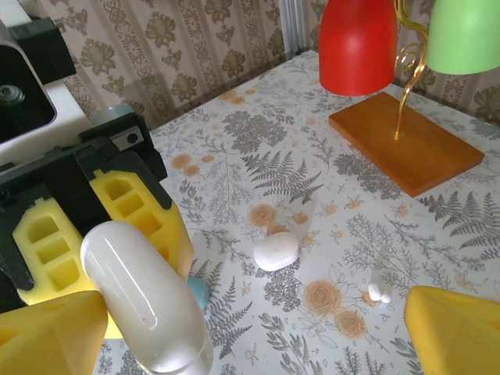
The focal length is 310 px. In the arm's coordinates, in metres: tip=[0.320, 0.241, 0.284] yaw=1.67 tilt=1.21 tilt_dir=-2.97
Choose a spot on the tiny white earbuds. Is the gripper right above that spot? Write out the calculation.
Tiny white earbuds: pixel (376, 293)
Spot straight below the gripper: below the image
Gap right in the image ≈ 0.090 m
Gap up in the image ≈ 0.109 m
Image right, in the arm's axes = (cos(yaw), sin(yaw)) = (cos(1.67), sin(1.67)) = (-0.099, 0.995)
Image up, in the arm's axes = (-sin(yaw), cos(yaw)) = (-0.995, -0.099)
Move = gap right * image right + gap up * image up = 0.090 * (-0.099, 0.995) + 0.109 * (-0.995, -0.099) = (-0.117, 0.079) m
Target = tip + move = (0.320, 0.241) + (-0.117, 0.079) = (0.203, 0.320) m
Distance to move = sqrt((-0.117)^2 + 0.079^2) = 0.141 m
Lined up (within 0.02 m)? 0.141 >= 0.02, so no
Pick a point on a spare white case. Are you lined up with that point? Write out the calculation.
Spare white case: pixel (275, 251)
Spot straight below the gripper: below the image
Gap right in the image ≈ -0.017 m
Gap up in the image ≈ 0.168 m
Image right, in the arm's axes = (cos(yaw), sin(yaw)) = (cos(1.67), sin(1.67)) = (-0.099, 0.995)
Image up, in the arm's axes = (-sin(yaw), cos(yaw)) = (-0.995, -0.099)
Move = gap right * image right + gap up * image up = -0.017 * (-0.099, 0.995) + 0.168 * (-0.995, -0.099) = (-0.165, -0.034) m
Target = tip + move = (0.320, 0.241) + (-0.165, -0.034) = (0.155, 0.207) m
Distance to move = sqrt((-0.165)^2 + (-0.034)^2) = 0.168 m
Lined up (within 0.02 m)? 0.168 >= 0.02, so no
